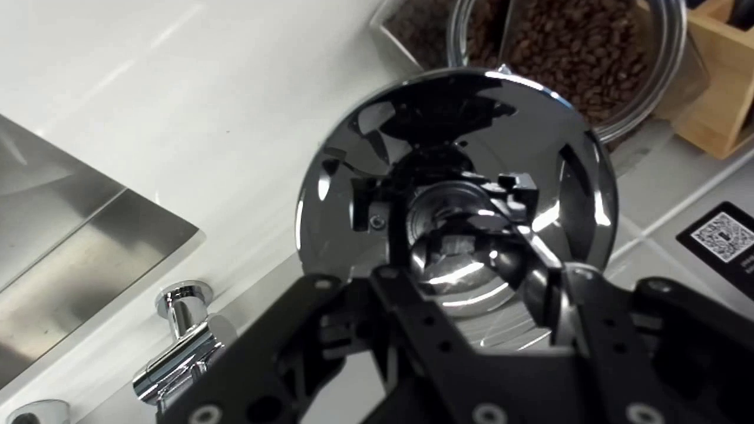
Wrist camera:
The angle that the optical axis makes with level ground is 38 deg.
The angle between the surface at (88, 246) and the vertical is 78 deg.
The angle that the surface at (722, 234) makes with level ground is 86 deg.
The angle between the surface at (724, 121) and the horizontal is 88 deg.
